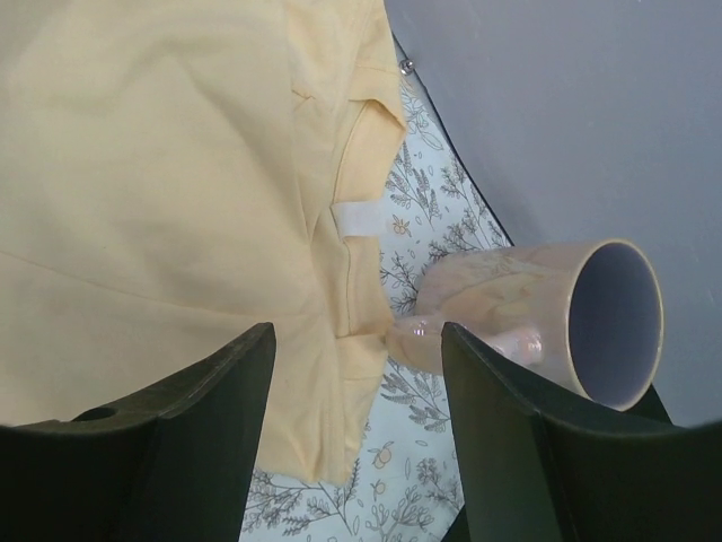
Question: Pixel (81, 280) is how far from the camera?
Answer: 19.7 cm

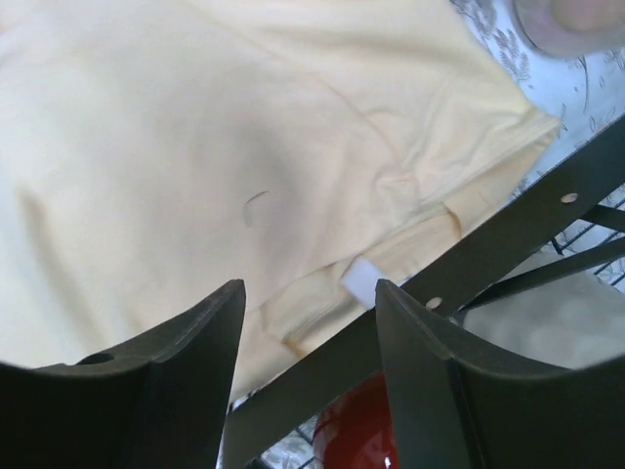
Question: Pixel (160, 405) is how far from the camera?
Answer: 7.0 cm

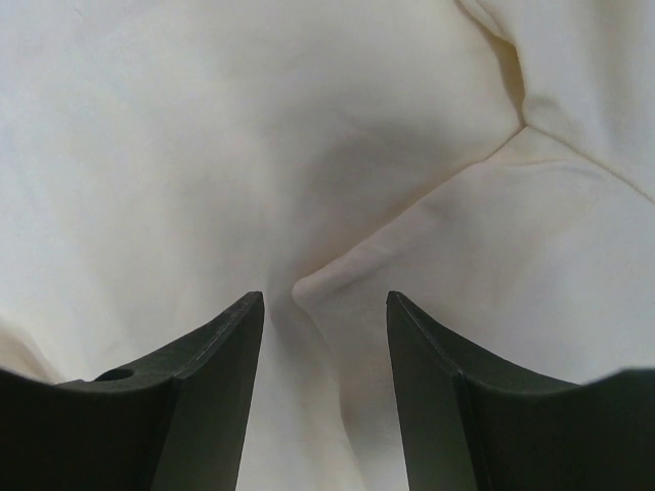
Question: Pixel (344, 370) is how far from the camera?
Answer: 16.3 cm

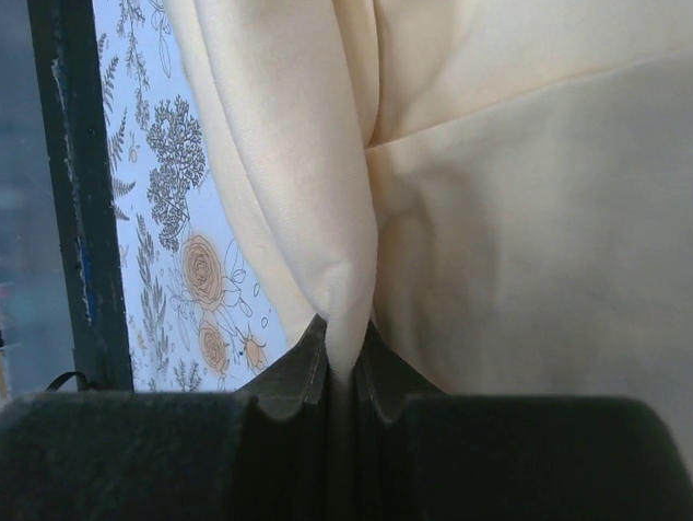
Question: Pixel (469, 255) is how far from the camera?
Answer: 11.9 cm

